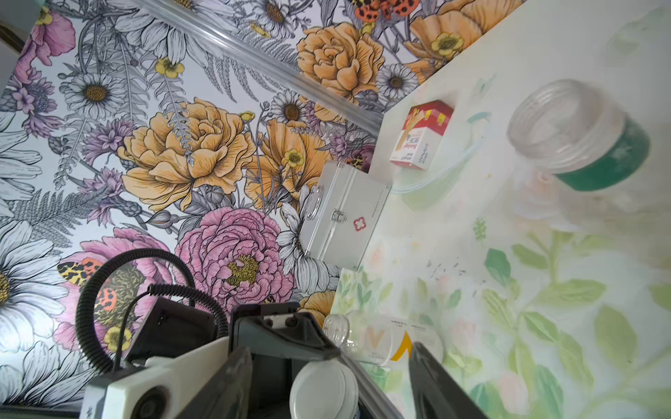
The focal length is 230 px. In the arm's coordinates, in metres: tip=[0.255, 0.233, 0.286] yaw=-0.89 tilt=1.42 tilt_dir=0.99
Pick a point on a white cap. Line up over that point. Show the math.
White cap: at (325, 389)
Where the gripper would land: (651, 408)
Error right in the image: about -0.056 m
Error up in the image: about -0.002 m
Image right, in the arm's axes = (cos(yaw), sin(yaw)) = (cos(-0.89), sin(-0.89)) = (0.629, -0.777)
Image up, in the arm's axes = (-sin(yaw), cos(yaw)) = (0.777, 0.629)
Move = error right * image right + error up * image up = -0.056 * (0.629, -0.777) + (-0.002) * (0.777, 0.629) = (-0.037, 0.042) m
Goal = tip + move = (0.255, 0.233) + (-0.037, 0.042) = (0.218, 0.275) m
Length of the move = sqrt((-0.037)^2 + 0.042^2) = 0.056 m
Lined up already (within 0.02 m)? 0.056 >= 0.02, so no
